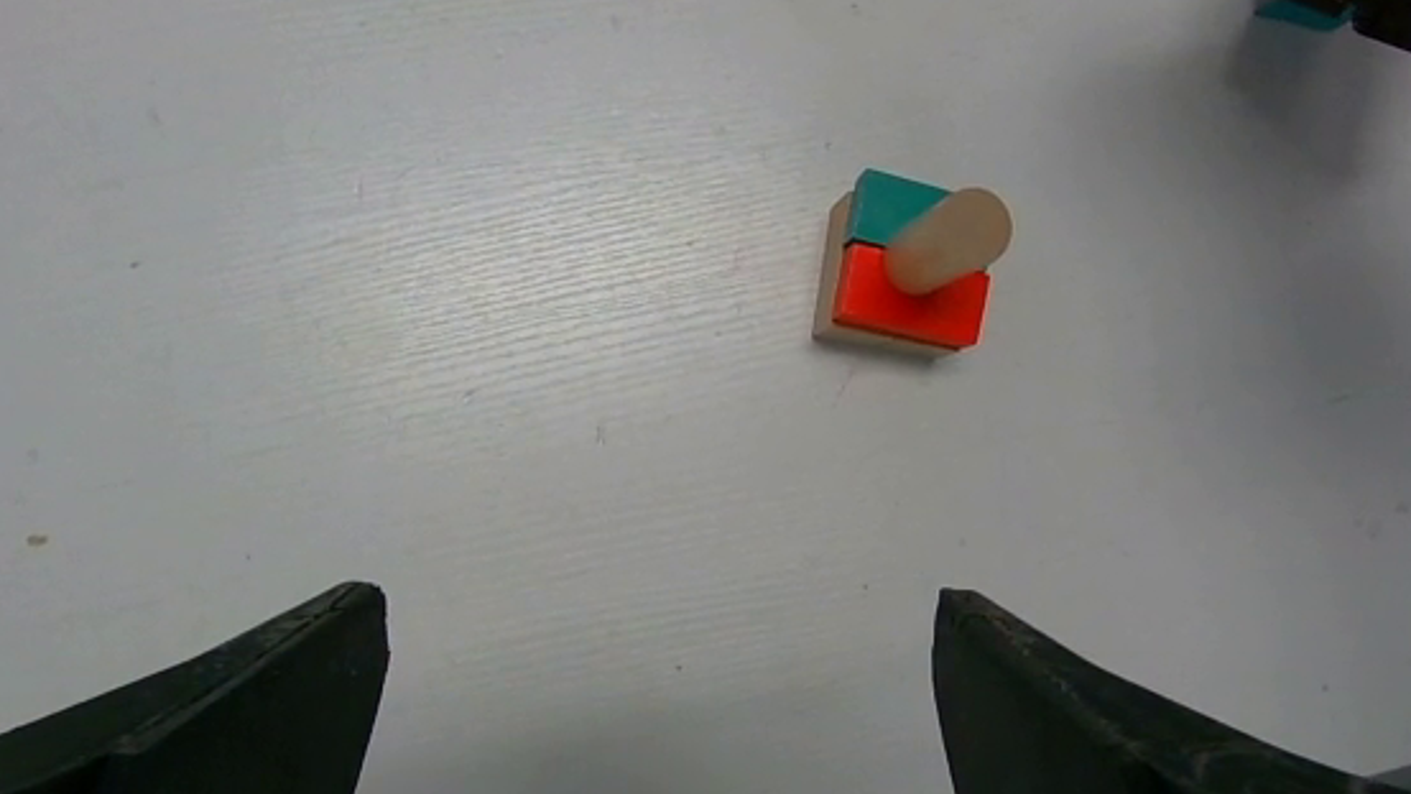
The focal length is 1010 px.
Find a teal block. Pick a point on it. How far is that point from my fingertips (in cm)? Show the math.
Where the fingertips would meet: at (654, 610), depth ≈ 14.9 cm
Teal block: at (889, 205), depth ≈ 34.2 cm
Ahead = object depth - fingertip depth = 34.2 - 14.9 = 19.3 cm
Right of the fingertips ≈ 7.3 cm
Down from the fingertips ≈ -11.6 cm
Distance = √(ahead² + right² + down²) = √(19.3² + 7.3² + (-11.6)²) = 23.7 cm
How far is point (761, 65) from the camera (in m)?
0.373
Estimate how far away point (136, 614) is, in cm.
35.1
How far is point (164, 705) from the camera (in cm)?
9.6
